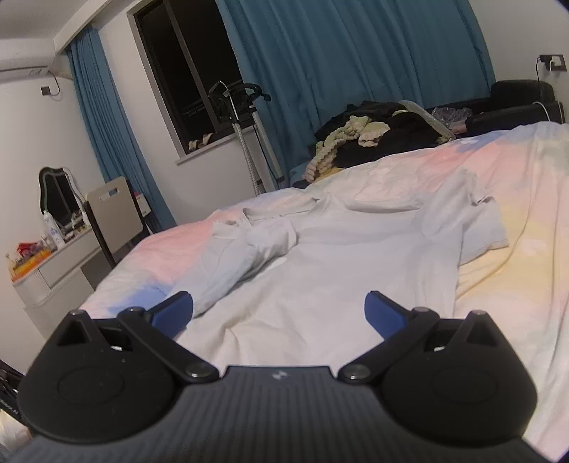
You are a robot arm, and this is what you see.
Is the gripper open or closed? It's open.
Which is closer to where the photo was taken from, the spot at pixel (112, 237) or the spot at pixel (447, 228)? the spot at pixel (447, 228)
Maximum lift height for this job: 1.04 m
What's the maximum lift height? 1.04 m
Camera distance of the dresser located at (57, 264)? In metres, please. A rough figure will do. approximately 1.0 meters
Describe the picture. A black gripper is held over a bed with rumpled white and pastel bedding, with blue curtains, a dark window and a white cabinet in the background.
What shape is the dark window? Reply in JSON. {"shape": "rectangular"}
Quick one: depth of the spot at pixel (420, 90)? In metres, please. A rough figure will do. approximately 1.3 meters
